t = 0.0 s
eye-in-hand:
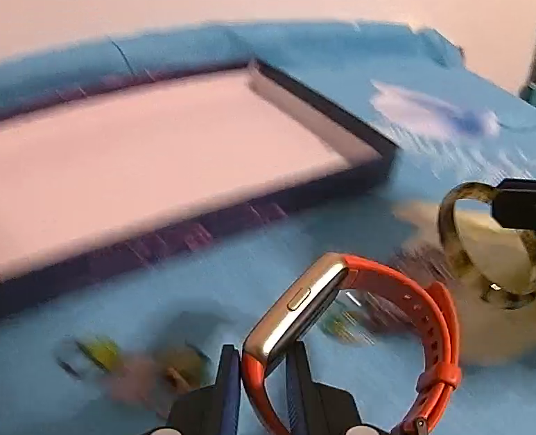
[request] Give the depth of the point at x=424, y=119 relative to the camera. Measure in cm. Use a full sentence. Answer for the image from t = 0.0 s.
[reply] The camera's distance to the point at x=424, y=119 comes out to 39.7 centimeters.
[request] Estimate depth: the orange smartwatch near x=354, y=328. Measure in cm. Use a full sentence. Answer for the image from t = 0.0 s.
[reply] Measured from the camera, the orange smartwatch near x=354, y=328 is 19.7 centimeters away.
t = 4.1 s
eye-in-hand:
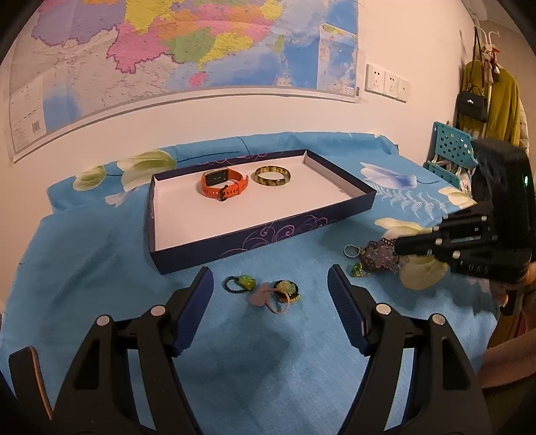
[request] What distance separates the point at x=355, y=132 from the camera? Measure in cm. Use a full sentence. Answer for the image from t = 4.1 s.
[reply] The distance between the lens and the point at x=355, y=132 is 54.0 centimeters.
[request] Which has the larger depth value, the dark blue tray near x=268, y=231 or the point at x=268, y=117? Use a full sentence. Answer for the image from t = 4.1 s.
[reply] Of the dark blue tray near x=268, y=231 and the point at x=268, y=117, the one sitting further away is the point at x=268, y=117.
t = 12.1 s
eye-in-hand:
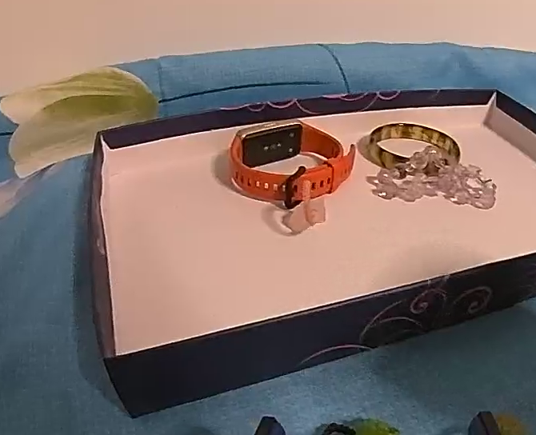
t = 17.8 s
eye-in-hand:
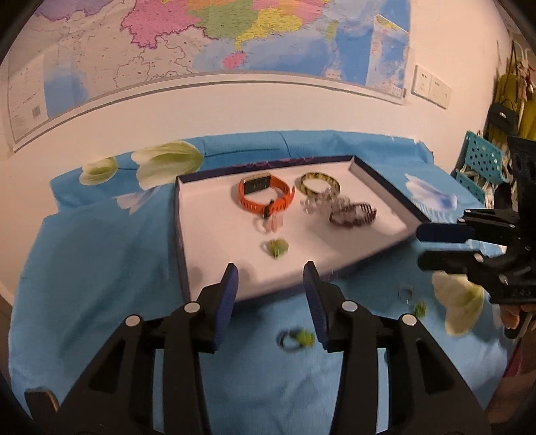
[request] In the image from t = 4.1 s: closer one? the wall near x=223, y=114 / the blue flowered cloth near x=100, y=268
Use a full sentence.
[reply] Checking the wall near x=223, y=114 against the blue flowered cloth near x=100, y=268, the one with less depth is the blue flowered cloth.
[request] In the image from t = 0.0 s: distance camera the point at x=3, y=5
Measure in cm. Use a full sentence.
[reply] Judging by eye, the point at x=3, y=5 is 30.2 centimeters from the camera.
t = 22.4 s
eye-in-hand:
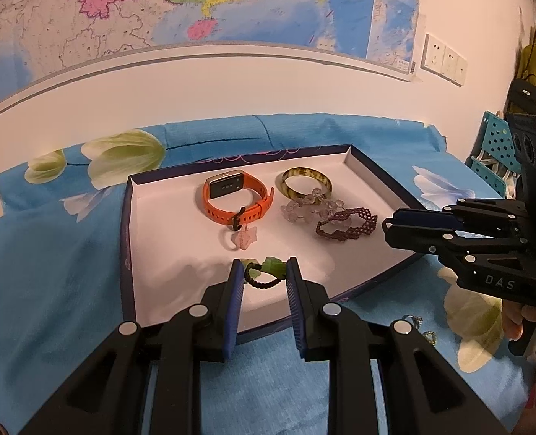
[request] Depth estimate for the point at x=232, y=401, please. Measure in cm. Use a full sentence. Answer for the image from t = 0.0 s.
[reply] The camera is separated from the point at x=232, y=401 by 8.9 centimeters.
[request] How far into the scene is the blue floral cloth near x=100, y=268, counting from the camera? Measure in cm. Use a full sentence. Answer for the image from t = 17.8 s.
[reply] The blue floral cloth near x=100, y=268 has a depth from the camera of 16.0 centimeters.
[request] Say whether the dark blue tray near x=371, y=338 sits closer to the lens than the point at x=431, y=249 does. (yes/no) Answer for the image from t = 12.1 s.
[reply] yes
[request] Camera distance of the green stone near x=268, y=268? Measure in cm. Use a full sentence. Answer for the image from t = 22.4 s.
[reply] The depth at the green stone near x=268, y=268 is 13.0 centimeters.
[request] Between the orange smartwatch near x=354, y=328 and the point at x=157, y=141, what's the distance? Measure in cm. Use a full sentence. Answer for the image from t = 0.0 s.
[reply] The Euclidean distance from the orange smartwatch near x=354, y=328 to the point at x=157, y=141 measures 19.9 centimeters.
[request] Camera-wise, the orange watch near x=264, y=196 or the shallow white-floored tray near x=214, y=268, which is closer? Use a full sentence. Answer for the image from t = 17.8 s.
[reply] Comparing how far the orange watch near x=264, y=196 and the shallow white-floored tray near x=214, y=268 are from the camera, the nearer is the shallow white-floored tray.
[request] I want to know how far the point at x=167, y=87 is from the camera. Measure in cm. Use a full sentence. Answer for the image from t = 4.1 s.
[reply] Relative to the camera, the point at x=167, y=87 sits at a depth of 29.8 centimeters.
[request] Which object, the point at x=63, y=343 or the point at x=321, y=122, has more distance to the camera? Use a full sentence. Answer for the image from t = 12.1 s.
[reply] Between the point at x=63, y=343 and the point at x=321, y=122, the more distant from the lens is the point at x=321, y=122.
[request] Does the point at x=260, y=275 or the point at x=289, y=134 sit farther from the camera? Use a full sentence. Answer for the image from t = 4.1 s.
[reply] Ranking the point at x=260, y=275 and the point at x=289, y=134 by depth, the farther comes out as the point at x=289, y=134.
